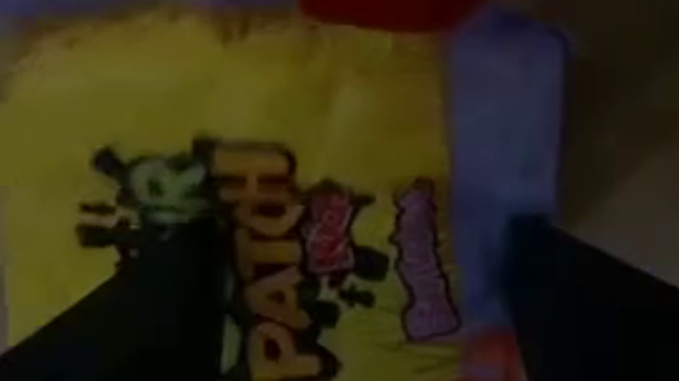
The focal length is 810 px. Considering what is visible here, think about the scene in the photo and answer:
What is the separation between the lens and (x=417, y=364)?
0.358ft

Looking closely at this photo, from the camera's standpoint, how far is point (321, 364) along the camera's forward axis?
0.358 ft

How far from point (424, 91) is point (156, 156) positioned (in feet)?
0.111

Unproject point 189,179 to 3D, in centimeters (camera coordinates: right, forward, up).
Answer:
(-1.9, 10.0, 0.1)

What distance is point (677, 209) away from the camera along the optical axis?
0.111 m

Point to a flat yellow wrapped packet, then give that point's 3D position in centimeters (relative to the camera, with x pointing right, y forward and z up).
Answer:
(246, 254), at (-1.2, 10.3, -0.8)

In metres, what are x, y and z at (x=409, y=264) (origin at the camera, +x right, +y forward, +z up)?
(0.009, 0.103, -0.009)

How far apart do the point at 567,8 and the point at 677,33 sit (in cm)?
1.4

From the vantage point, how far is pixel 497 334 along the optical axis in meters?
0.108

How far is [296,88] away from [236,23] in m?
0.011

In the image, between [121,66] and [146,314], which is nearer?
[146,314]

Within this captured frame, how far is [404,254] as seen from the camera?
0.337 feet

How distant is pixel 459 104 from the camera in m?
0.097

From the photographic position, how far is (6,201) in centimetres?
10.4

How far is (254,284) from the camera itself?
104 mm

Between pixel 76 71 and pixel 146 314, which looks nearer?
pixel 146 314
